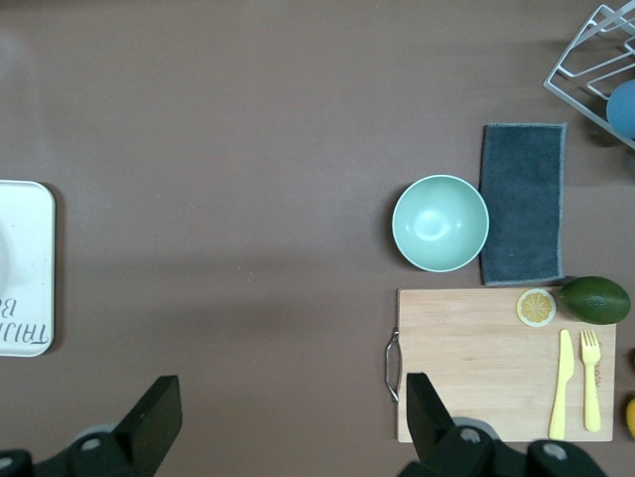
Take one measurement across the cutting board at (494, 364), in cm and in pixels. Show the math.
True size ≈ 32.2 cm
Opposite edges: (402, 364), (614, 364)
Apparent size = 614 - 402 = 212 px
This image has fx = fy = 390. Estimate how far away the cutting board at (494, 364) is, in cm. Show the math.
Depth = focal length · true size / apparent size = 390 · 32.2 / 212 = 59.2 cm
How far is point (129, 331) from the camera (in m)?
0.585
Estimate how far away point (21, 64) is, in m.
0.563
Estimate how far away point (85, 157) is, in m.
0.571
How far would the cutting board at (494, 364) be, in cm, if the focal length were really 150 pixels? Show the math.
Depth = focal length · true size / apparent size = 150 · 32.2 / 212 = 22.8 cm
